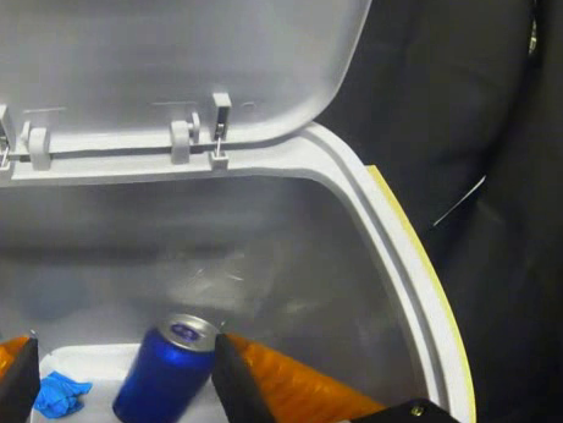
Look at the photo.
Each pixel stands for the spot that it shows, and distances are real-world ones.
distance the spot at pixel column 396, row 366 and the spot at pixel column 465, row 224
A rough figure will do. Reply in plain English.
The distance from the spot at pixel column 396, row 366 to the spot at pixel column 465, row 224 is 67 centimetres.
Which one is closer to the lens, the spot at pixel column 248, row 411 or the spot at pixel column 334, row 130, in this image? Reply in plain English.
Of the spot at pixel column 334, row 130 and the spot at pixel column 248, row 411, the one nearer the lens is the spot at pixel column 248, row 411.
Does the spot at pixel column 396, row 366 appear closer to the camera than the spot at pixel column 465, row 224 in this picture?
Yes.
